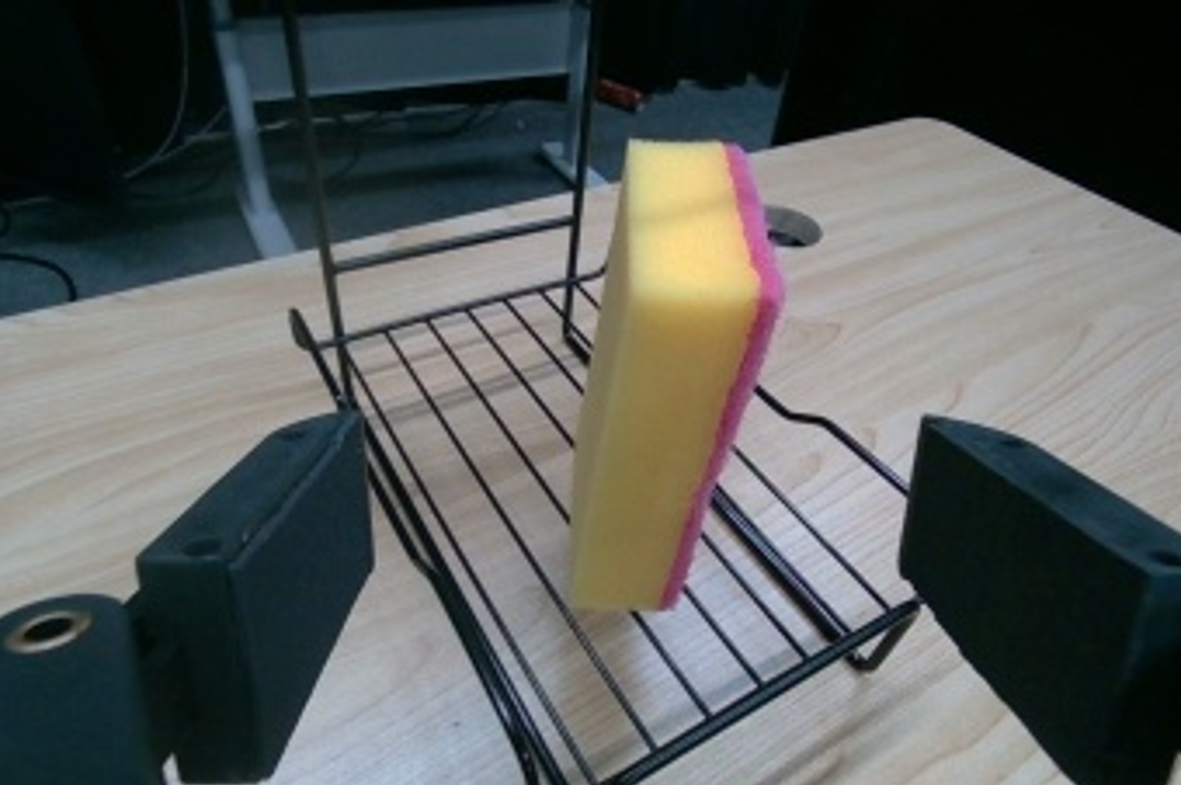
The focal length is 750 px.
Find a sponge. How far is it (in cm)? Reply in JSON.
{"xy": [692, 283], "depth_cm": 14.2}
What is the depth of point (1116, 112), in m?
0.79
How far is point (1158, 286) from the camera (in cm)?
44.0
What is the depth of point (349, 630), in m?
0.24
